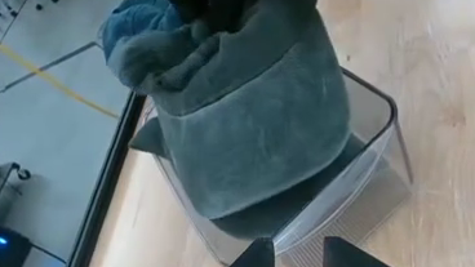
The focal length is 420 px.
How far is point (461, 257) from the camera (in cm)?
29.0
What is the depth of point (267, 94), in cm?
25.3
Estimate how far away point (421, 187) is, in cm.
33.1
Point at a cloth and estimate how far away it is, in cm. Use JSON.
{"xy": [248, 130], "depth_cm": 25.8}
